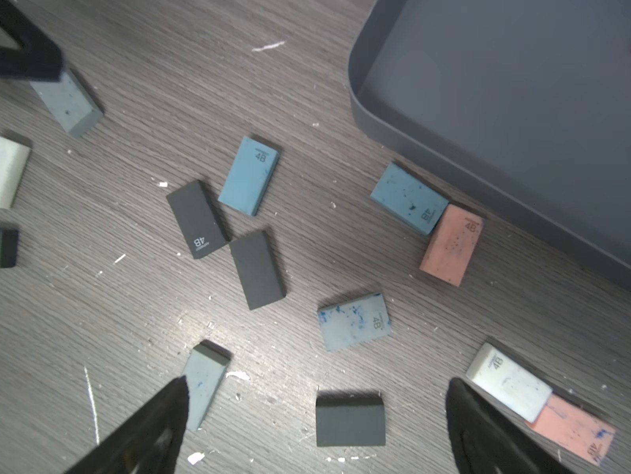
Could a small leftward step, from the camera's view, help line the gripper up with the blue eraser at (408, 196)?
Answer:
no
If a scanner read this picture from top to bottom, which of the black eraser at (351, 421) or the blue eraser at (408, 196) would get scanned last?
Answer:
the black eraser
